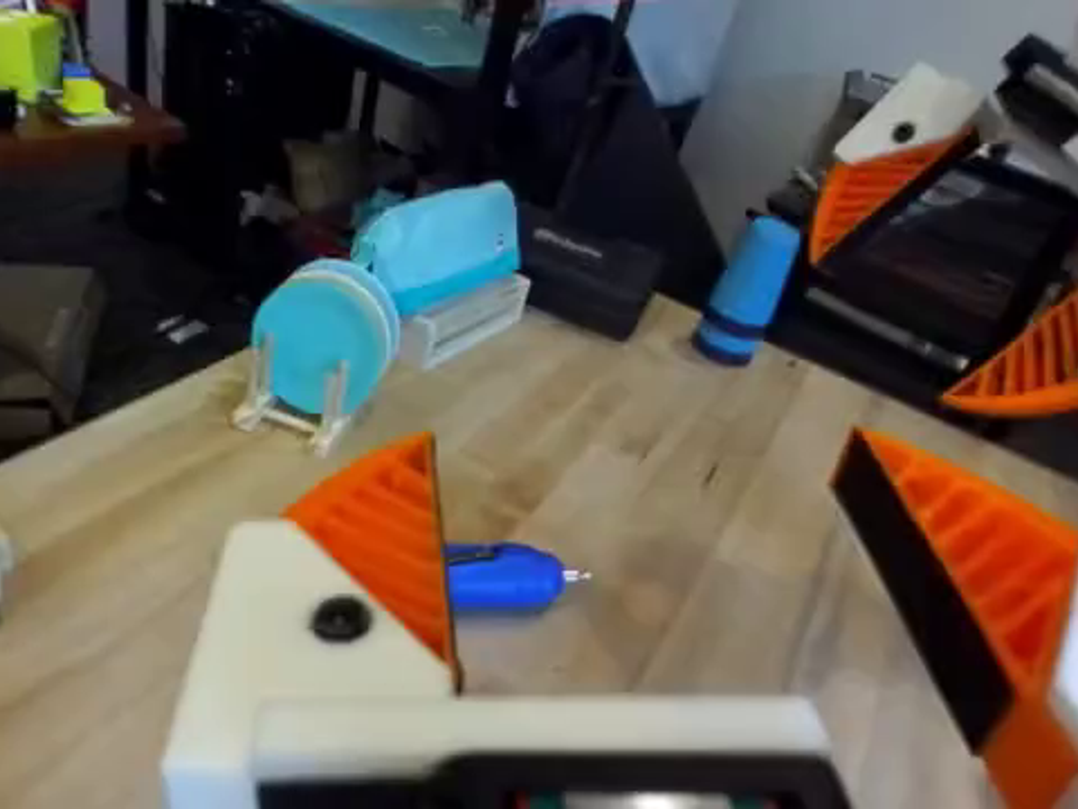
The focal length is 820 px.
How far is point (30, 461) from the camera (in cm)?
59.9
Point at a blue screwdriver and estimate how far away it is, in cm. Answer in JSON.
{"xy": [510, 576], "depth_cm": 55.2}
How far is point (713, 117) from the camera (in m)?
2.511
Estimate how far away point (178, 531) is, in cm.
57.3
